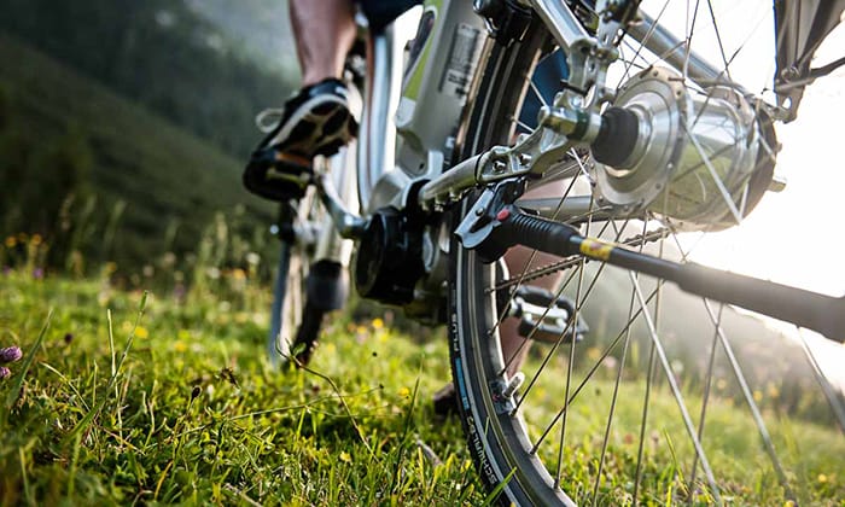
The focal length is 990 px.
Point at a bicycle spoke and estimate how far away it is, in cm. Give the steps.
Pixel: (751, 403)
Edge pixels: (705, 299), (792, 497)
Apparent size = sqrt((792 - 705)^2 + (497 - 299)^2) = 216 px
True size: about 15.1 cm
Distance = focal length * true size / apparent size = 990 * 15.1 / 216 = 69.2 cm
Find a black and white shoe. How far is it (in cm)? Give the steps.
Pixel: (299, 140)
Edge pixels: (256, 193), (344, 85)
Apparent size = sqrt((344 - 256)^2 + (193 - 85)^2) = 139 px
True size: about 20.6 cm
Distance = focal length * true size / apparent size = 990 * 20.6 / 139 = 146.7 cm
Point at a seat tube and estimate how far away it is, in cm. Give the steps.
Pixel: (379, 110)
Edge pixels: (365, 207), (389, 25)
Apparent size = sqrt((389 - 365)^2 + (207 - 25)^2) = 184 px
True size: about 28.6 cm
Distance = focal length * true size / apparent size = 990 * 28.6 / 184 = 153.9 cm
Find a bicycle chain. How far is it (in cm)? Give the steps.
Pixel: (577, 258)
Edge pixels: (488, 290), (669, 229)
Apparent size = sqrt((669 - 488)^2 + (290 - 229)^2) = 191 px
True size: about 18.5 cm
Distance = focal length * true size / apparent size = 990 * 18.5 / 191 = 95.9 cm
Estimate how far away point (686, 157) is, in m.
0.790
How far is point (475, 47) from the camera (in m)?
1.223
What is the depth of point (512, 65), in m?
1.080
